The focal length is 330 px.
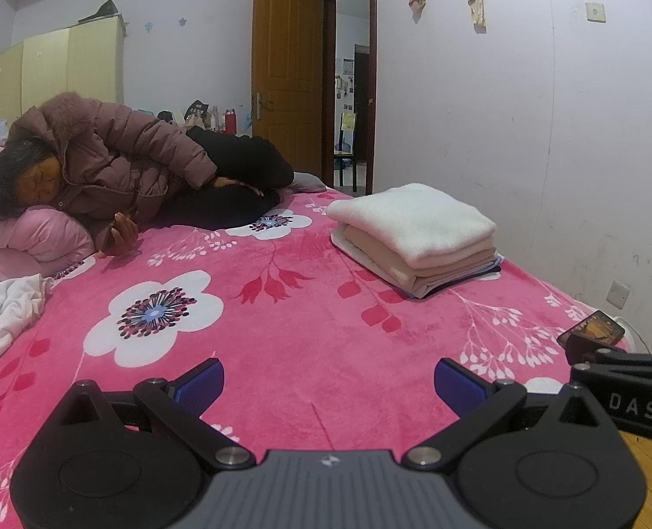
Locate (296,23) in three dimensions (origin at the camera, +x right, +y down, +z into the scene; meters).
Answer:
(-0.228, -1.890, 2.028)

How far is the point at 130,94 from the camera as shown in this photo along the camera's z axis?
73.85 inches

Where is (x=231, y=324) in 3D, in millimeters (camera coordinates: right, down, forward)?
(-141, 88, 463)

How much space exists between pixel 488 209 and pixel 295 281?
1.185m

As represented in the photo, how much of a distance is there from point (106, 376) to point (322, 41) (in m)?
2.825

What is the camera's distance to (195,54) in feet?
6.468

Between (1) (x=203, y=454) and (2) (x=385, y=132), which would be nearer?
(1) (x=203, y=454)

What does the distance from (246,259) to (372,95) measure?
1.774 meters

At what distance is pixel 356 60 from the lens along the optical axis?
416.4 centimetres

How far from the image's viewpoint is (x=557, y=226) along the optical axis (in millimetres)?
1075

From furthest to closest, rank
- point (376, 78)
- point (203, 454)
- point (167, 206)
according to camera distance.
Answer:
point (376, 78)
point (167, 206)
point (203, 454)

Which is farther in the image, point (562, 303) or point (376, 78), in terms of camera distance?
point (376, 78)

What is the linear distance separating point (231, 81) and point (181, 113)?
0.455 metres

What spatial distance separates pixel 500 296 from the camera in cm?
51.5

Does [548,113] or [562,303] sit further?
[548,113]

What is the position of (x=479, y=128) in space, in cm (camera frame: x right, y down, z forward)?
(71.4, -65.1, 131.4)

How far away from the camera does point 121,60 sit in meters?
1.663

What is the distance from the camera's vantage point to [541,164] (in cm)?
108.2

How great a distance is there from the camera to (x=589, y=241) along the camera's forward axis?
0.954 metres

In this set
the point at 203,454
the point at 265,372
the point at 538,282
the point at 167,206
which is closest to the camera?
the point at 203,454

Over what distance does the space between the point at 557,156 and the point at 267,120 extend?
6.097 ft

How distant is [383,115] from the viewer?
6.306 feet

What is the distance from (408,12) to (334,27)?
110.6 centimetres
